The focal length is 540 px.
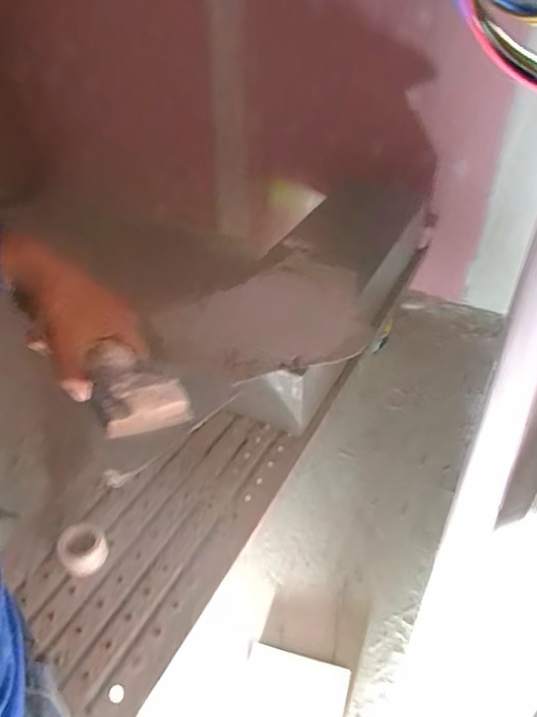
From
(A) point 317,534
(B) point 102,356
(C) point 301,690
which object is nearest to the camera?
(B) point 102,356

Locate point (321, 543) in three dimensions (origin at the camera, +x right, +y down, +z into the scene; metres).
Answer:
(0.157, 0.508, 1.472)

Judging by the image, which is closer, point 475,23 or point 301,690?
point 475,23

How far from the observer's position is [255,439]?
1285 millimetres

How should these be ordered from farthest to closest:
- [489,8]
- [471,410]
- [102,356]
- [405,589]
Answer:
[471,410]
[405,589]
[102,356]
[489,8]

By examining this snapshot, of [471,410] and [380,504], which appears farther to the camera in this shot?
[471,410]

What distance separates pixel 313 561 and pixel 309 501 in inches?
6.96

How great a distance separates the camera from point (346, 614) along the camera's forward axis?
52.20 inches

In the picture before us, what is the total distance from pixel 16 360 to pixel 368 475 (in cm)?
111.4

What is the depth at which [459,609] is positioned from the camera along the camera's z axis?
1.285m

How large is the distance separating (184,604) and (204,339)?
20.56 inches

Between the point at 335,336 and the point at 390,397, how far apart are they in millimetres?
701

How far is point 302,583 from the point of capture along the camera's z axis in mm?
1399

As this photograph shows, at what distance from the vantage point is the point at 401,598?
4.394ft

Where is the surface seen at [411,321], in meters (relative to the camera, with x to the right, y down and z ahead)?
(0.621, -0.153, 2.222)

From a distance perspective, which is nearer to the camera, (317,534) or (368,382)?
(317,534)

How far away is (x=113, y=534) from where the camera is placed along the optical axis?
3.686 feet

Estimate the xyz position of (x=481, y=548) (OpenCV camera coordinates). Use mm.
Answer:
(575, 510, 1366)

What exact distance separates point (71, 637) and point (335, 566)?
69.0 centimetres

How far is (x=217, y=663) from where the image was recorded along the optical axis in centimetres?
121.9

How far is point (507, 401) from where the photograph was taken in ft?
4.777

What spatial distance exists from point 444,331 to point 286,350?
1211 millimetres

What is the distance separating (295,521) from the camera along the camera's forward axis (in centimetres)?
151.9
